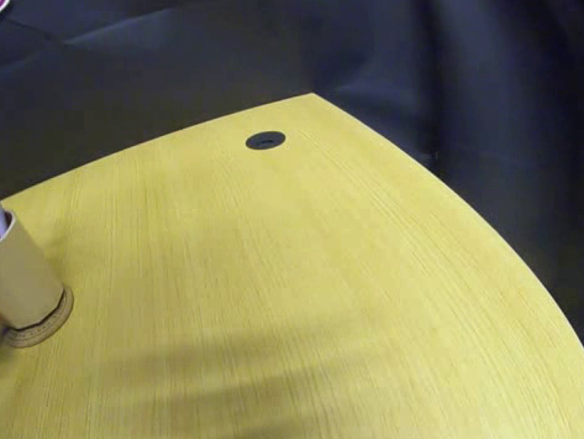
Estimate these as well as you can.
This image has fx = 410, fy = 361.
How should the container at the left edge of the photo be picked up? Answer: Grip it gently around its sides and keep it upright so nothing inside falls out.
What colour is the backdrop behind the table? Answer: Very dark, nearly black
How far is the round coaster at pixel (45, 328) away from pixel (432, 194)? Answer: Close to 16.0 inches.
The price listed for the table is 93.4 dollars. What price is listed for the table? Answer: The table is listed at 93.4 dollars.
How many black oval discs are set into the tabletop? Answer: One
